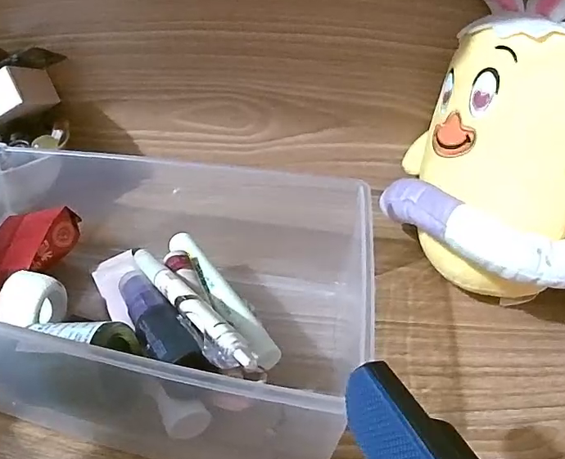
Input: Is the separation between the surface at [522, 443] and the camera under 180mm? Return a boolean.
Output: false
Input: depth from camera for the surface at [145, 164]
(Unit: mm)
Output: 299mm
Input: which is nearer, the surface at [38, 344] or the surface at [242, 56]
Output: the surface at [38, 344]
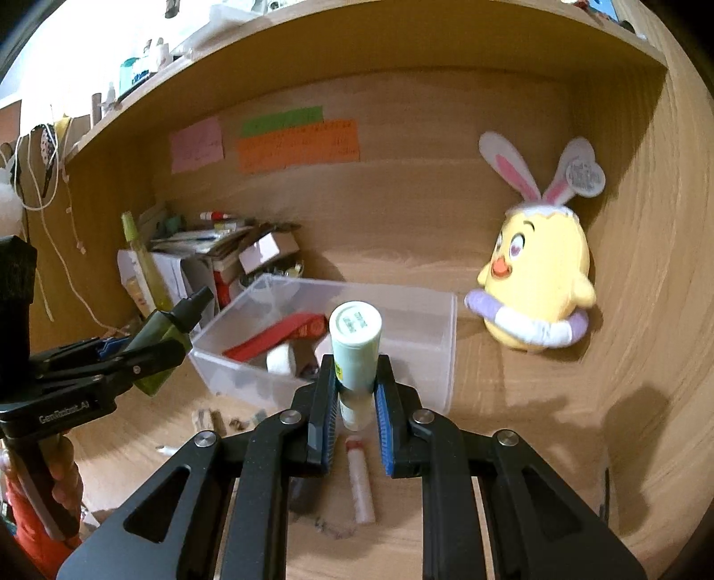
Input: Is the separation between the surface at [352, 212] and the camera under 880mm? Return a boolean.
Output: true
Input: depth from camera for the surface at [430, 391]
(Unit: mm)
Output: 275mm
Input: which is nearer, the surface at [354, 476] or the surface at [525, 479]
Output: the surface at [525, 479]
